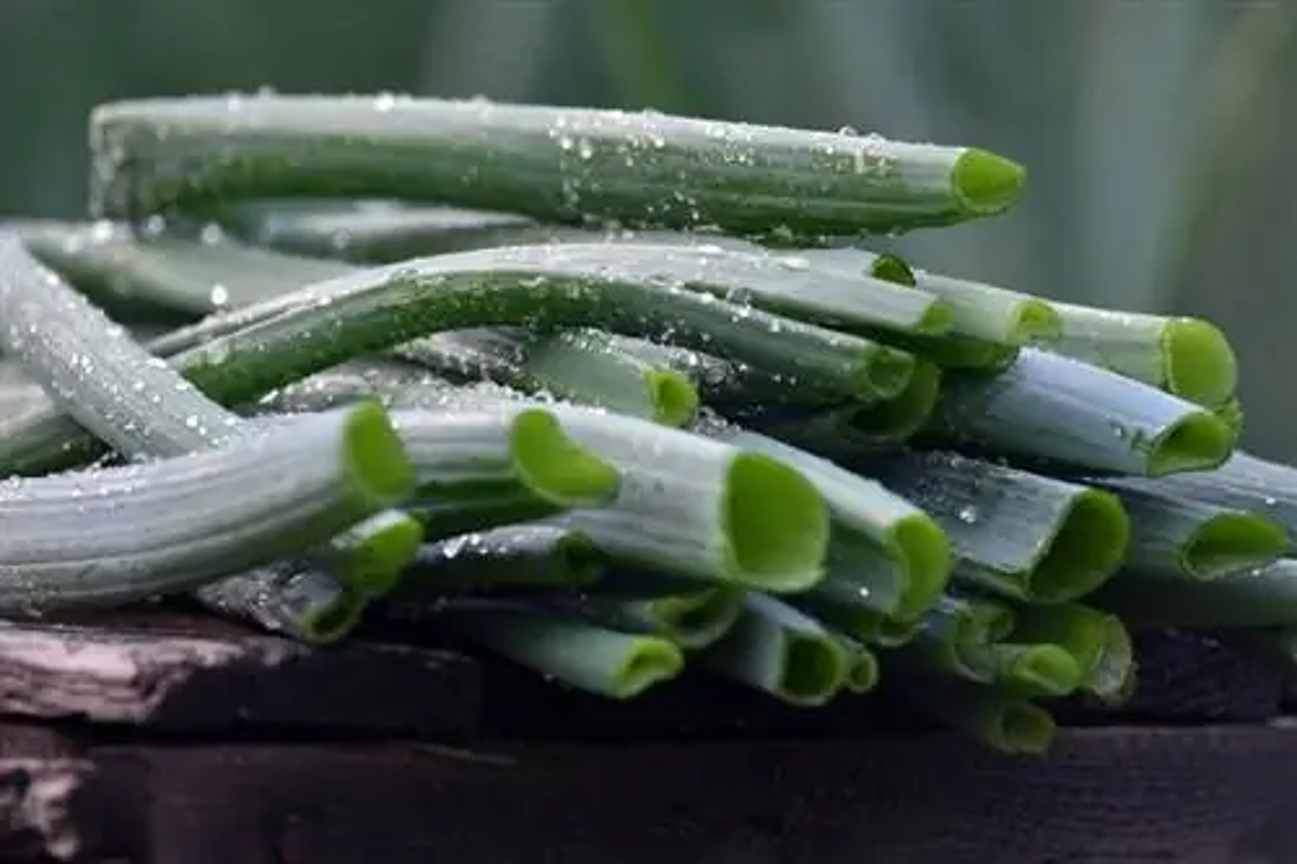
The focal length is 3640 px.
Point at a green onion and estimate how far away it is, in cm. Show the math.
Pixel: (535, 167)
Edges: (92, 144), (1018, 190)
Span in pixels = √((1018 − 92)² + (190 − 144)²) = 927 px
Real span ≈ 10.3 cm
Distance from the camera = focal length × real span / span in pixels = 3640 × 10.3 / 927 = 40.4 cm
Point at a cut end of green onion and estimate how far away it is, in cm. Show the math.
Pixel: (774, 525)
Edges: (750, 455), (797, 590)
Span in pixels = √((797 − 750)² + (590 − 455)²) = 143 px
Real span ≈ 1.3 cm
Distance from the camera = focal length × real span / span in pixels = 3640 × 1.3 / 143 = 33.1 cm
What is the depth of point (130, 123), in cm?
47.4
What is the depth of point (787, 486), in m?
0.328
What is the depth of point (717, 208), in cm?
38.1
